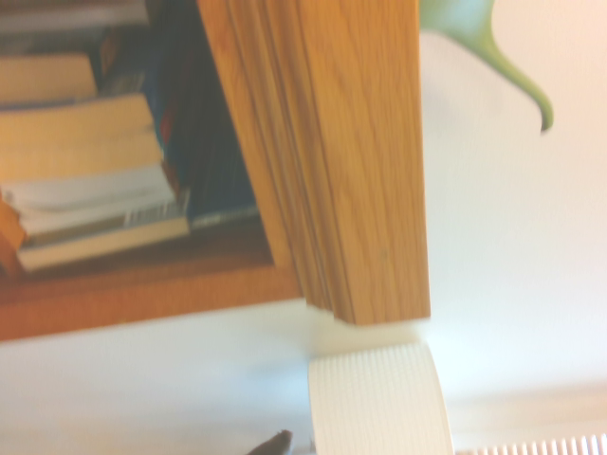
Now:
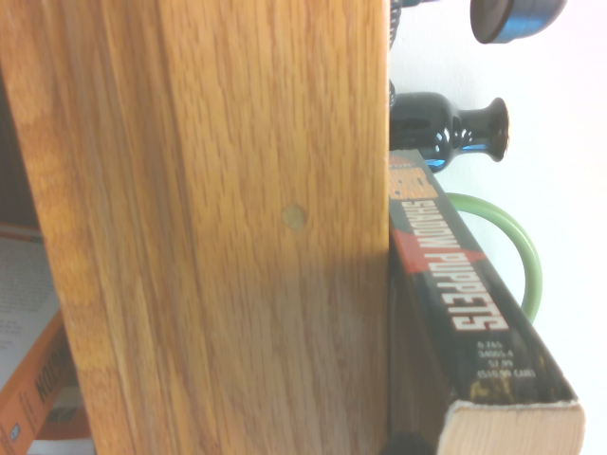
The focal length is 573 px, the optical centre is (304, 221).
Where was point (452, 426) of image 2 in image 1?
out of view
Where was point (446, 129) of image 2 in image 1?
out of view
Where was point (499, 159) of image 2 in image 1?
out of view
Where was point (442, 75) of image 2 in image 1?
out of view
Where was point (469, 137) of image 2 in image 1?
out of view
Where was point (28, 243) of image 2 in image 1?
out of view
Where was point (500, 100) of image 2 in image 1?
out of view
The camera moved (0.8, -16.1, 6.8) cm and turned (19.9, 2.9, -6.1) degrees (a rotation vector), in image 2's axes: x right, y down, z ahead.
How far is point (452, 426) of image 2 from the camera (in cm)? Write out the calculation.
In image 1: out of view, so can't triangulate
Depth by eye ≈ 10.8 cm
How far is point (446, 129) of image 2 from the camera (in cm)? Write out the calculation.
In image 1: out of view, so can't triangulate
Depth by eye ≈ 51.5 cm
